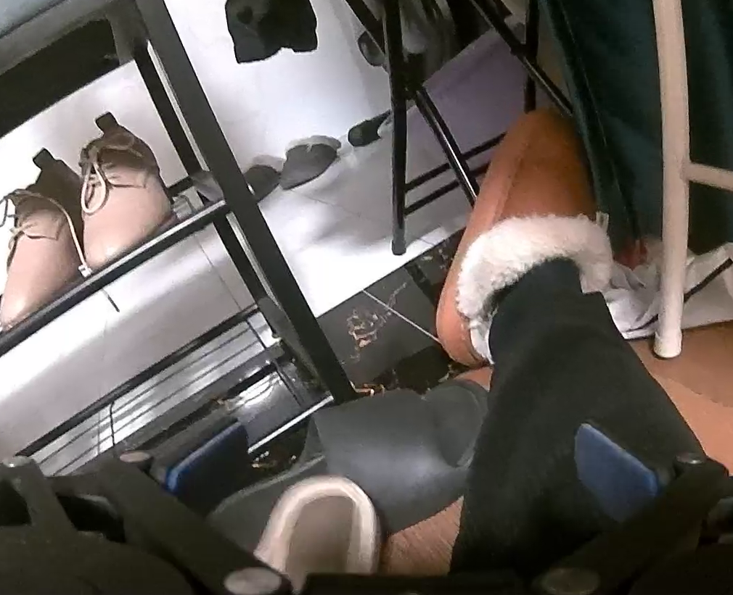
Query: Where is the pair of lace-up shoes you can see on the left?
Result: The lace-up shoes are on a black metal rack.
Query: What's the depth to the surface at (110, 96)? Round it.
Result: About 148 cm
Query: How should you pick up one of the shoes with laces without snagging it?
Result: Grip the heel, clear of the laces.
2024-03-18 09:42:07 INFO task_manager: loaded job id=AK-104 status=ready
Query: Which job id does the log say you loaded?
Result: The log says the loaded job id is AK-104.
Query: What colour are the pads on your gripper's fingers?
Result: Blue.
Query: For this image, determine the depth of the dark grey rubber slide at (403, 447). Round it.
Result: About 38 cm
